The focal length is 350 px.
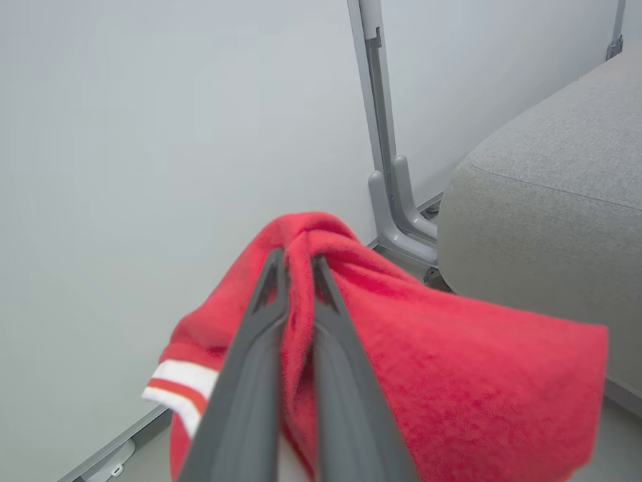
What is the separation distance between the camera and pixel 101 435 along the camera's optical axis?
0.56m

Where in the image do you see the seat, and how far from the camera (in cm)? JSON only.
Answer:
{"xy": [619, 204], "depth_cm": 35.7}

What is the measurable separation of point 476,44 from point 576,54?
0.55 metres

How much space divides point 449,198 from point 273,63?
0.34 metres

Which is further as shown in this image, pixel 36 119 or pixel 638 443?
pixel 638 443

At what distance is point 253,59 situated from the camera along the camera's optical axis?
1.650ft

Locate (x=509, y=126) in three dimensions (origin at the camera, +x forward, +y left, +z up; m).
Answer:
(0.544, -0.289, 0.176)

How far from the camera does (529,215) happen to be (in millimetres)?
426

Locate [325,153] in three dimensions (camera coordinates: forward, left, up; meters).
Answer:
(0.645, -0.008, 0.162)

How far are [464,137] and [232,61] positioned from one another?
635 millimetres

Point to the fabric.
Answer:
[454, 376]

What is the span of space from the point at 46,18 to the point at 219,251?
0.37 metres

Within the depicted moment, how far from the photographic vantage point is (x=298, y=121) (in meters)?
0.59

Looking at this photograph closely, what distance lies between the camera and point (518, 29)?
2.830 feet

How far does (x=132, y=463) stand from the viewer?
59.7cm

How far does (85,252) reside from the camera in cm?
45.1

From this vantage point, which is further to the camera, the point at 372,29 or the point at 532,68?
the point at 532,68

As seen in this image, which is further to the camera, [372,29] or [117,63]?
[372,29]

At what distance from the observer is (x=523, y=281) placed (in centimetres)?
46.4
